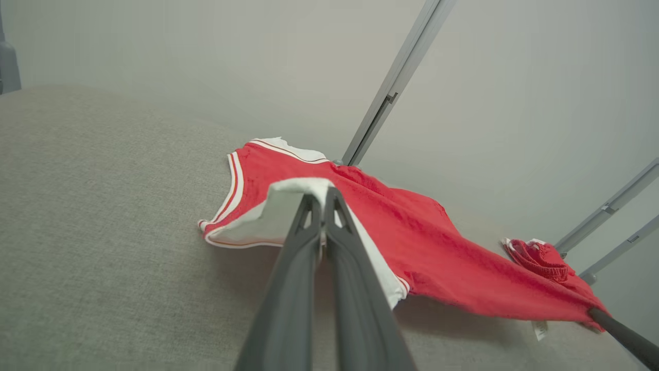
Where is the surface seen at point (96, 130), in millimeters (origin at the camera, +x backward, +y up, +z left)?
(-316, 62, 301)

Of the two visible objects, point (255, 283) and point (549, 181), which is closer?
point (255, 283)

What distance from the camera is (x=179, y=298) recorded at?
0.199 m

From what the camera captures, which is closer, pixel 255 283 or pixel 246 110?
pixel 255 283

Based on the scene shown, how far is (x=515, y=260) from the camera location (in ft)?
1.549

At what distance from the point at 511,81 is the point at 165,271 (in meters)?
0.920

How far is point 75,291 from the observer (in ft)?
0.569

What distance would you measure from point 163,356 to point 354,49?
700 millimetres

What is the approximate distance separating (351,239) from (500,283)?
34.9 cm

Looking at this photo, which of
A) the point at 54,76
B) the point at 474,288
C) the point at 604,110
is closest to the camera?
the point at 474,288

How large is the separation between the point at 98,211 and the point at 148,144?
0.130 meters

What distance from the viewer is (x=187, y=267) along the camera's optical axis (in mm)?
220

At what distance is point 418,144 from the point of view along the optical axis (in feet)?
2.698

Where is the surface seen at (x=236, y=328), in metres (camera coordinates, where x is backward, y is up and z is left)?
(-0.201, -0.122, 0.075)

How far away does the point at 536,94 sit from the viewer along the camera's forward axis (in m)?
0.742

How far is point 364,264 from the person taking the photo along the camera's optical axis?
2.75 inches

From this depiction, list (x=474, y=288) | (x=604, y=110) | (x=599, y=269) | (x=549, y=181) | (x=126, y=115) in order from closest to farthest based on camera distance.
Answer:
(x=474, y=288) → (x=126, y=115) → (x=604, y=110) → (x=549, y=181) → (x=599, y=269)

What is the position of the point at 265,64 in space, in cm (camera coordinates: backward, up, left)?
(-67.0, 30.2, 16.9)

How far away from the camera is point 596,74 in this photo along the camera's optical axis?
706mm

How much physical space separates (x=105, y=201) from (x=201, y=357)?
0.174 m

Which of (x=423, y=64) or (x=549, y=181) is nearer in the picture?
(x=423, y=64)

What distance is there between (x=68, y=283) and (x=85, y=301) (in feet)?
0.066

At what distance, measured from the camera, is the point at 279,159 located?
40.9 cm
